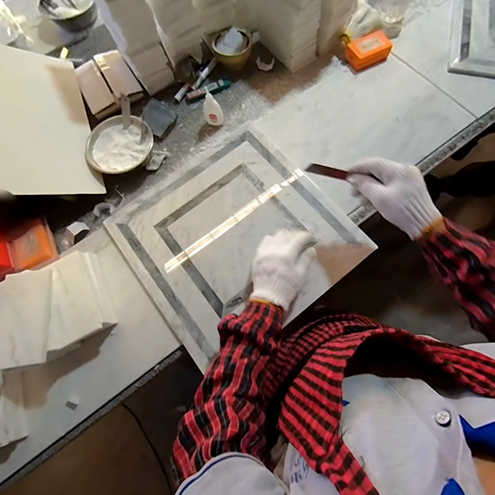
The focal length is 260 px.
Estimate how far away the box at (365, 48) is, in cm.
63.0
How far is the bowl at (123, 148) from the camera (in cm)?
58.2
